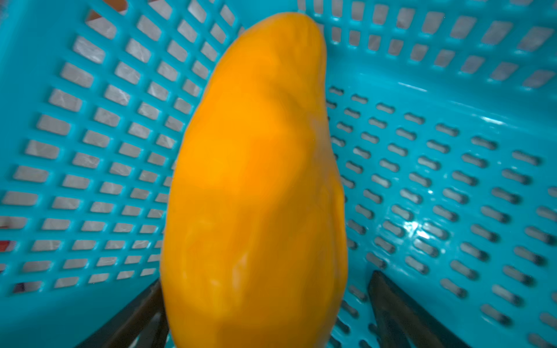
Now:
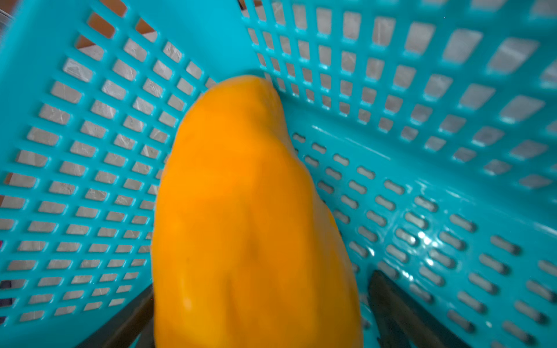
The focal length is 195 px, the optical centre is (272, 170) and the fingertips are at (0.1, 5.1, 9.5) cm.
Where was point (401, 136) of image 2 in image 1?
[458, 73]
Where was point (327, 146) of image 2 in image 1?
[367, 98]
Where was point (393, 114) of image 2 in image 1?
[458, 42]
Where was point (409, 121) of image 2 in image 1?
[478, 47]
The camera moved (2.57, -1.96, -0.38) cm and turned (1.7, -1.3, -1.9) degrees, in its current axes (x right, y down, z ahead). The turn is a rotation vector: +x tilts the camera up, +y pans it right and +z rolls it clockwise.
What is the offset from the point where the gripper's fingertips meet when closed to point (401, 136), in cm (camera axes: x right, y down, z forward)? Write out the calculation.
Match in image 1: (458, 73)
Lens distortion: small
Corrected for the turn = (458, 73) rotated by (-1.7, 1.3, 1.9) degrees = (467, 84)
Shift in x = 467 - 401 = 66 px
Pixels from centre = 467 - 272 = 195 px
Depth = (focal length × move right - pixels from centre × move ahead) / shift = (195 × 2.57 - 195 × (-0.38)) / 66 = (501.15 - (-74.1)) / 66 = 575.25 / 66 = 8.7 cm
Right of the camera = (x - centre x) × depth / focal length = (401 - 272) × 8.7 / 195 = 5.8 cm
Down from the camera = (y - centre y) × depth / focal length = (136 - 170) × 8.7 / 195 = -1.5 cm
From the fingertips = (right, down, depth) - fingertips = (5.8, -1.5, 8.7) - (0.1, 5.1, 9.5) = (5.7, -6.6, -0.8) cm
Would closing now pinch that exact spot? no
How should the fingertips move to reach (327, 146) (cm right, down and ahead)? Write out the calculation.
Match in image 1: (367, 98)
Lens distortion: small
Corrected for the turn = (367, 98) rotated by (-1.7, 1.3, 1.9) degrees = (374, 107)
Shift in x = 374 - 327 = 47 px
Pixels from centre = 374 - 272 = 102 px
Depth = (focal length × move right - pixels from centre × move ahead) / shift = (195 × 2.57 - 102 × (-0.38)) / 47 = (501.15 - (-38.76)) / 47 = 539.91 / 47 = 11.5 cm
Right of the camera = (x - centre x) × depth / focal length = (327 - 272) × 11.5 / 195 = 3.2 cm
Down from the camera = (y - centre y) × depth / focal length = (146 - 170) × 11.5 / 195 = -1.4 cm
From the fingertips = (right, down, depth) - fingertips = (3.2, -1.4, 11.5) - (0.1, 5.1, 9.5) = (3.1, -6.5, 2.0) cm
Would closing now pinch that exact spot? no
